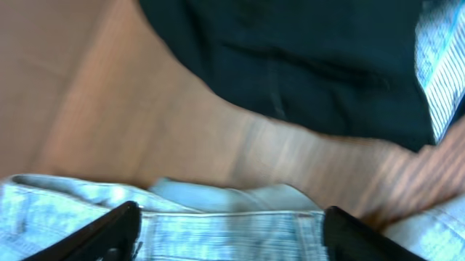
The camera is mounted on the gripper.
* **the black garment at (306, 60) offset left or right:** 51 mm to the right.
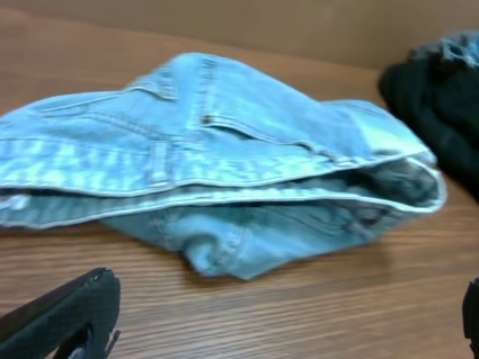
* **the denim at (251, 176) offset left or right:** 31 mm to the left.
